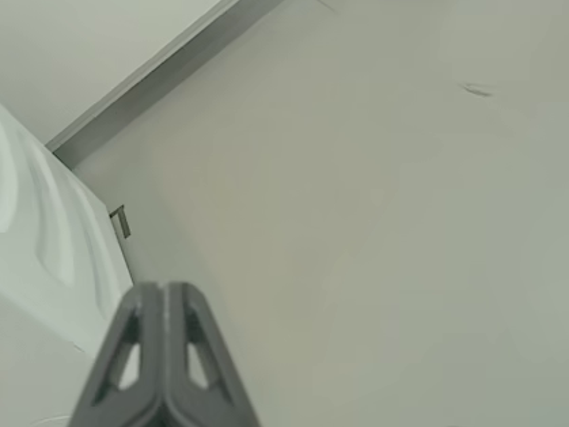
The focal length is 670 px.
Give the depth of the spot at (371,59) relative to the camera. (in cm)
92.3 cm
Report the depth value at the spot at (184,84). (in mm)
1168 mm
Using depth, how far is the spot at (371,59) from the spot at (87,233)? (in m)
0.425 m
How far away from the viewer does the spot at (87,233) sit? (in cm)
83.5 cm
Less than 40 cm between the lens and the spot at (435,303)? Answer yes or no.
no
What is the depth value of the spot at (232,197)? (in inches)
35.2 in
